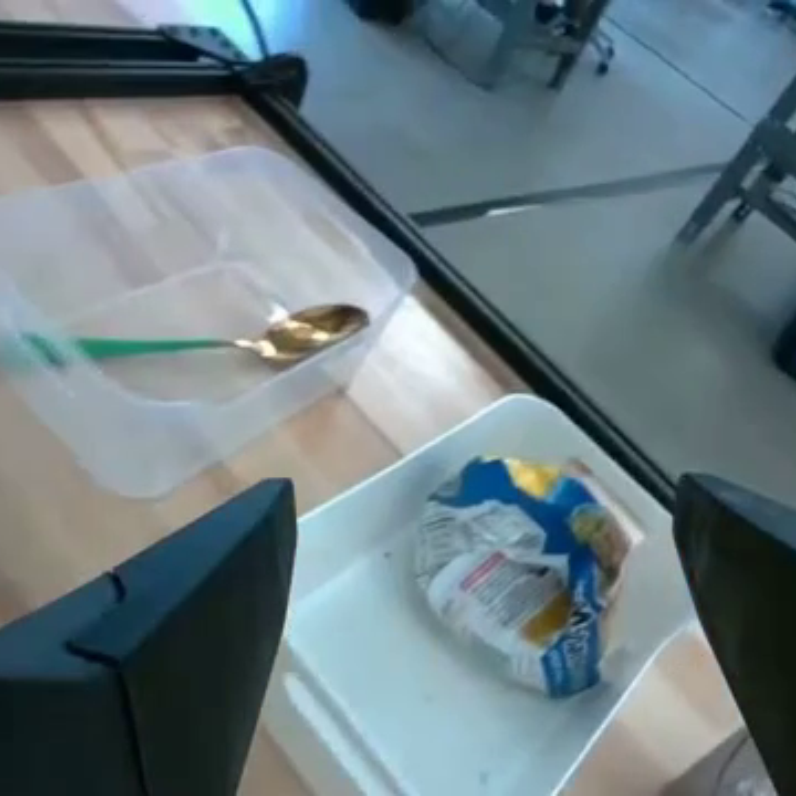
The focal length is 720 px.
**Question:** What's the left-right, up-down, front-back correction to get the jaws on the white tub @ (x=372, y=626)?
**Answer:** 4.1 centimetres to the left, 16.9 centimetres down, 18.8 centimetres forward

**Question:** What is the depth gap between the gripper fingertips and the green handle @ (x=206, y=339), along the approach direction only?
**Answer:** 31.6 centimetres

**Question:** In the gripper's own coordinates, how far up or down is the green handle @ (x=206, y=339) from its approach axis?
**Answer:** 6.4 centimetres down

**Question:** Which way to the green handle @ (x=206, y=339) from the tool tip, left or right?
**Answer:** Left

